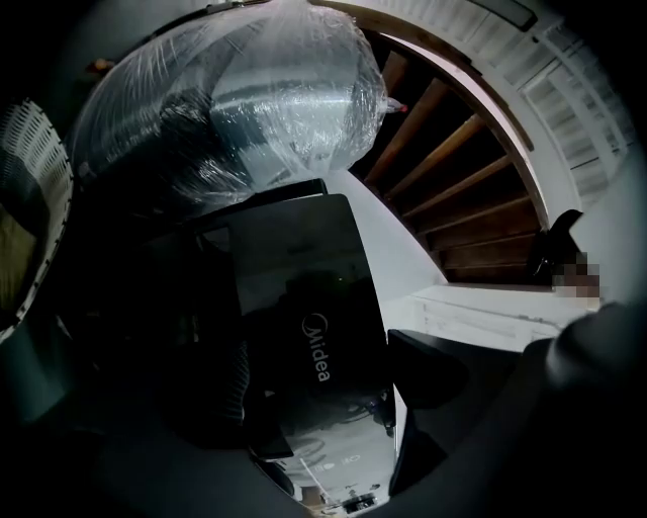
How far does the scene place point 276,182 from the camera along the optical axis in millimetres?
516

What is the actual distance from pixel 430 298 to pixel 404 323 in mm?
1077

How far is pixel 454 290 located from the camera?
133.1cm

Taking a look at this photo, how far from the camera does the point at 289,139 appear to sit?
12.40 inches

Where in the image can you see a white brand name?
[314, 345]

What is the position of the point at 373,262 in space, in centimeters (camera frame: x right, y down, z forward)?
(54.4, 5.9, 153.4)

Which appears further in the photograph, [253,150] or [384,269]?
[384,269]

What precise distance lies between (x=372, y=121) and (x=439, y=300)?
2.04 m

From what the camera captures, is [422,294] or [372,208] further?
[422,294]

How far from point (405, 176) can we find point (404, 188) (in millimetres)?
250

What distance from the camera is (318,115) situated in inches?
10.51

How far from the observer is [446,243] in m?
1.26

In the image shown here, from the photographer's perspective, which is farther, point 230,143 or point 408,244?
point 408,244

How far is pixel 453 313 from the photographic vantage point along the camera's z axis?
5.133 ft

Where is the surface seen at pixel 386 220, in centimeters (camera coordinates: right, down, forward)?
(70.5, -39.8, 154.2)

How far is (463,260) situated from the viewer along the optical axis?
120.5 centimetres

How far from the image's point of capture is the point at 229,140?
0.864ft

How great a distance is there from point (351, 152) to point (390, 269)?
53.91 inches
